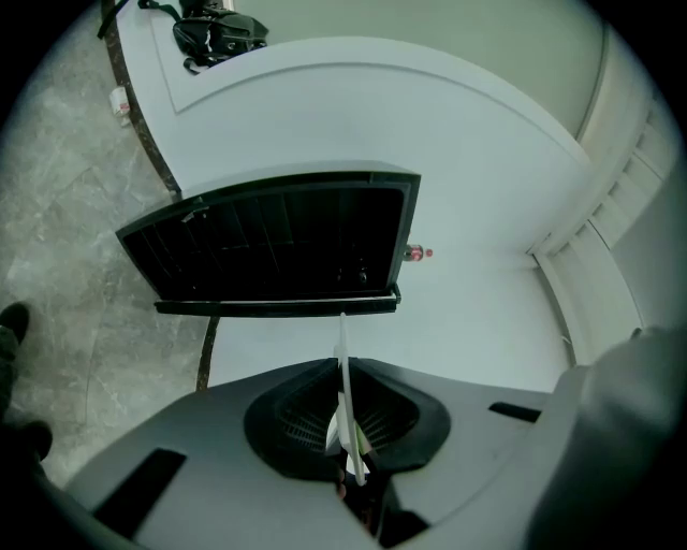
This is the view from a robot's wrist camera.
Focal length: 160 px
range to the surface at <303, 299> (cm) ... 51.3
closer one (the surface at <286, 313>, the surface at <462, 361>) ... surface at <286, 313>
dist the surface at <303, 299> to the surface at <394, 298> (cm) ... 29.7
